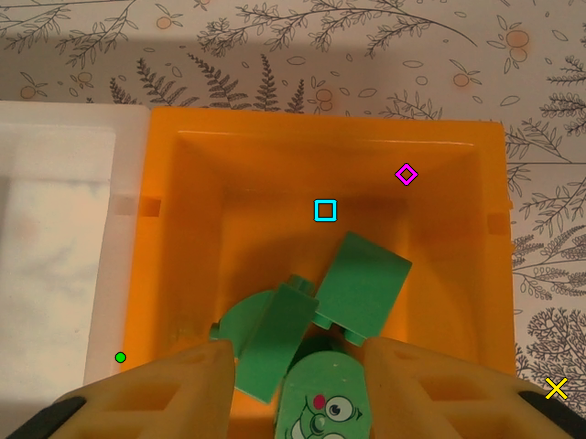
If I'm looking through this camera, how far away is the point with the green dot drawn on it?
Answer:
10.7 cm
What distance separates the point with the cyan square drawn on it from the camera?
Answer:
18.9 cm
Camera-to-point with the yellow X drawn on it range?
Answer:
17.8 cm
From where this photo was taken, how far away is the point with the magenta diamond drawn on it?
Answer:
14.8 cm
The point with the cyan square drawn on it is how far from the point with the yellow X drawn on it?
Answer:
14.7 cm
